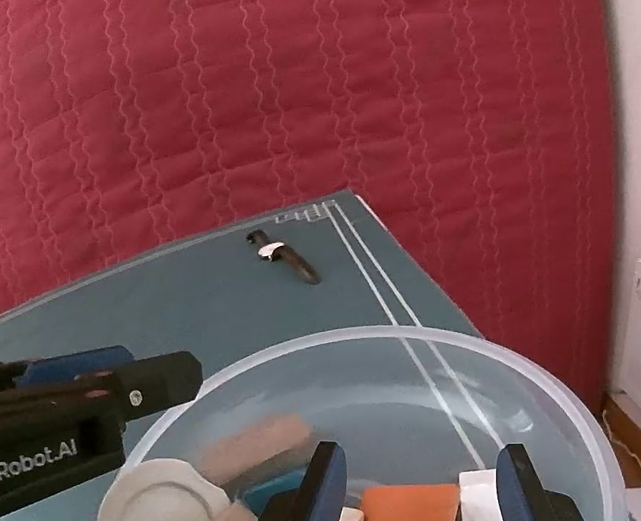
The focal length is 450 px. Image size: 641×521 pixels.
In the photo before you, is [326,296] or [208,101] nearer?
[326,296]

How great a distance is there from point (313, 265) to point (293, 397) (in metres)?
0.204

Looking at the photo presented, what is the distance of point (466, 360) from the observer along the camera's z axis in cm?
21.6

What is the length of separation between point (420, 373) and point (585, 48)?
0.683m

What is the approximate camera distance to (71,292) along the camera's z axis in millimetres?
589

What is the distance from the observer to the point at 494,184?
0.674 metres

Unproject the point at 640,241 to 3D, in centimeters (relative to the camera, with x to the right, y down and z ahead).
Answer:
(58.8, -5.9, 68.8)

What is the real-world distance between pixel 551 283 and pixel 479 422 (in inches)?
25.38

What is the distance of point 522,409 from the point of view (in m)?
0.187

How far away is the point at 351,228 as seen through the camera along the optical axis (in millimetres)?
505

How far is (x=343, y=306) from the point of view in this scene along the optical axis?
1.152 feet

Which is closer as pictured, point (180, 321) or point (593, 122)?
point (180, 321)

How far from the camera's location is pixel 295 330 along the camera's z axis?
1.106 ft

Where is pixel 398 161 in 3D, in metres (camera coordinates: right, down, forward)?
(0.110, -0.148, 0.651)

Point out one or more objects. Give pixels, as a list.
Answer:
- clear round plastic bowl (534, 382)

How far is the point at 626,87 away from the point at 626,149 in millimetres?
121

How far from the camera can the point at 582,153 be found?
0.671 meters

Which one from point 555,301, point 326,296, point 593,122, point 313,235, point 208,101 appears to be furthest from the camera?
point 555,301
